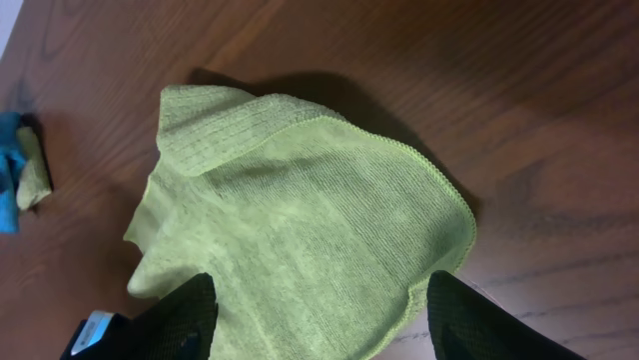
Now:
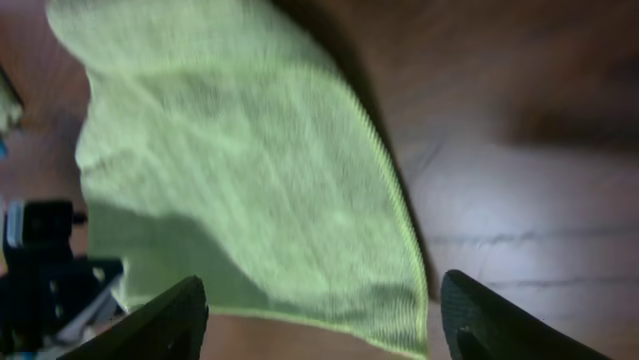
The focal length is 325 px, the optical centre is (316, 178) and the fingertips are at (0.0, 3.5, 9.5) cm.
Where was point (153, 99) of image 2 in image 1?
[213, 194]
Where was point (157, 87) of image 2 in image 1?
[215, 179]
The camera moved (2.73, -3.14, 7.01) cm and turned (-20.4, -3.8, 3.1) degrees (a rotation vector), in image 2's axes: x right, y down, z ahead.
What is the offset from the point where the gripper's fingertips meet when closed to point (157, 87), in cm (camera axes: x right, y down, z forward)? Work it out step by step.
Match in image 1: (215, 179)
Lens distortion: small
Corrected for the turn = (215, 179) rotated by (20.4, 3.8, -3.1) degrees = (230, 65)
Disparity in x = 230 − 157 = 73 px
Pixels from centre = 230 − 316 = -86 px
Depth = (focal length × move right − pixels from centre × move ahead) / disparity = (325 × 2.73 − (-86) × 7.01) / 73 = (887.25 − (-602.86)) / 73 = 1490.11 / 73 = 20.4 cm
Right of the camera = (x − centre x) × depth / focal length = (157 − 316) × 20.4 / 325 = -10.0 cm
Down from the camera = (y − centre y) × depth / focal length = (87 − 178) × 20.4 / 325 = -5.7 cm
From the fingertips = (right, down, depth) − fingertips = (-10.0, -5.7, 20.4) − (0.0, 3.5, 9.5) = (-10.0, -9.2, 10.9) cm
Between the fingers? no
